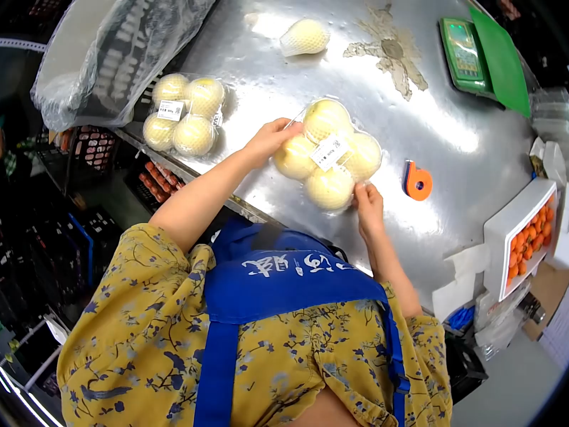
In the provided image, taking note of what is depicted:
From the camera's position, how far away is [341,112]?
37.0cm

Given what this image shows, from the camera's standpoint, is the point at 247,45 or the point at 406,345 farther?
the point at 247,45

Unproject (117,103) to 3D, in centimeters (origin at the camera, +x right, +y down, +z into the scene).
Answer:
(-33.1, -22.3, 30.1)

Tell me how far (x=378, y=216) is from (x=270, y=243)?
21.0cm

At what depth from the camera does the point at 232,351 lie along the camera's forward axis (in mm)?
142

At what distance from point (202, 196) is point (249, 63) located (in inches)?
13.89

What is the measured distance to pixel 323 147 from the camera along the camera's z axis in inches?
14.68

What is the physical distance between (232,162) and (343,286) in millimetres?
249

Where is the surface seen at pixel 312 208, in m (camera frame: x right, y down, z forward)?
(0.066, -0.012, 0.511)

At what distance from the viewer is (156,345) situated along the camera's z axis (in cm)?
12.7

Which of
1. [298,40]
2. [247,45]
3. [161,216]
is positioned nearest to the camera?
[161,216]

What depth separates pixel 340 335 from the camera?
201 mm

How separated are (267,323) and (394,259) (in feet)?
0.97

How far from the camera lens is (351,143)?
1.213ft

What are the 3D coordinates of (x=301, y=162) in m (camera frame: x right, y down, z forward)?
(0.032, -0.095, 0.402)

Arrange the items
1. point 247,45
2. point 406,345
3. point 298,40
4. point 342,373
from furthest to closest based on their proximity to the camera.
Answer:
1. point 247,45
2. point 298,40
3. point 406,345
4. point 342,373

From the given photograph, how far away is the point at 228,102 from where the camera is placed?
45.3 cm

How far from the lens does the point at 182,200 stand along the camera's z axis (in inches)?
11.36

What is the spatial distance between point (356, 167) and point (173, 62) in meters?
0.52

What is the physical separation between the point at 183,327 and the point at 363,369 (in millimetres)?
175

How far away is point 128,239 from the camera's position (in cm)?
20.1

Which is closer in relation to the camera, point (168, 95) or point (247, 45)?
point (168, 95)

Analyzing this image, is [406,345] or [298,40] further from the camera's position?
[298,40]
